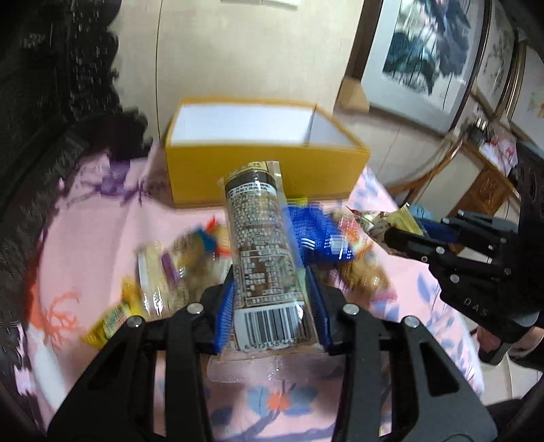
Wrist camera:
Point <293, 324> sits 83 mm from the camera.
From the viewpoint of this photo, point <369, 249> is 285 mm away.
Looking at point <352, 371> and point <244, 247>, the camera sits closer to point <352, 371>.
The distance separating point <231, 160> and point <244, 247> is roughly 188 mm.
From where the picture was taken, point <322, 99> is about 503 mm away.
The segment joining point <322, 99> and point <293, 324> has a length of 574 mm.
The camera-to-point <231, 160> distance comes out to 269 mm.
